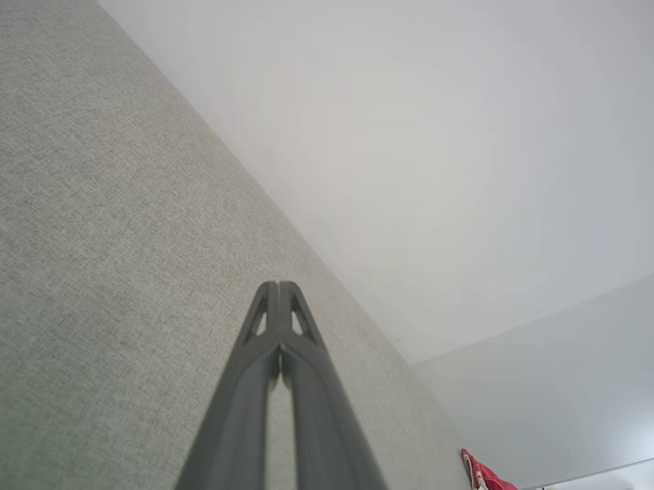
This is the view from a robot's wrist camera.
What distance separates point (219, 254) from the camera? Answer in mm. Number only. 262
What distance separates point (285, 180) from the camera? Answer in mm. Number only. 585
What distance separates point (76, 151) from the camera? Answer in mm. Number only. 191
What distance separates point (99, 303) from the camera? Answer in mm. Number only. 161
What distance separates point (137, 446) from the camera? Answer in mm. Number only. 148
